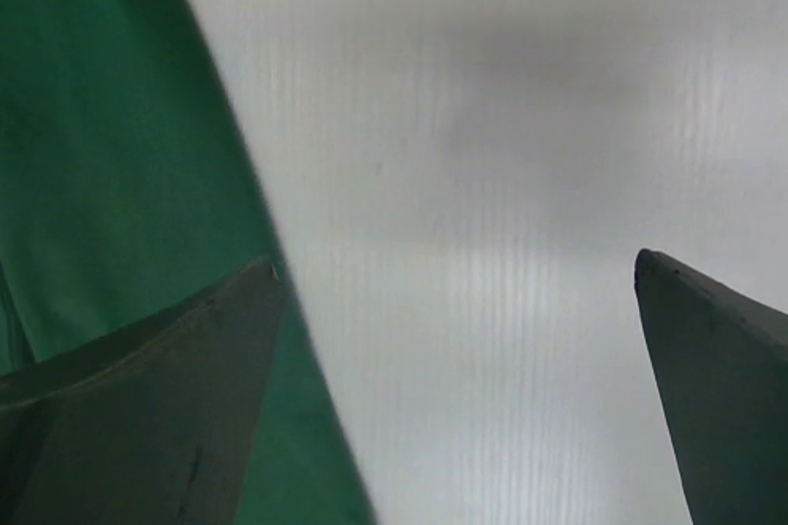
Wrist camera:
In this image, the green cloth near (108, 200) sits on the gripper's left.
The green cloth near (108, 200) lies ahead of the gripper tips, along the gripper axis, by 9.8 centimeters.
